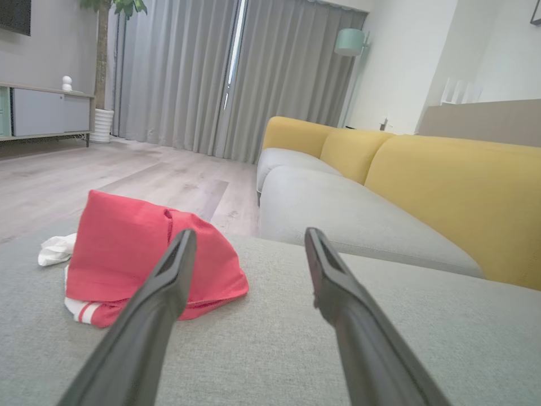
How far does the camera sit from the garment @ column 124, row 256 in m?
~0.229 m
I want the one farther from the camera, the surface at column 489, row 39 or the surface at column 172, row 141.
the surface at column 172, row 141
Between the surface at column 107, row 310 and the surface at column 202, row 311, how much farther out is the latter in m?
~0.036 m
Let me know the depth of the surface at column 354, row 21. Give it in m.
~3.450 m
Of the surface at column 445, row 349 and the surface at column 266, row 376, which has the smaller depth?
the surface at column 266, row 376
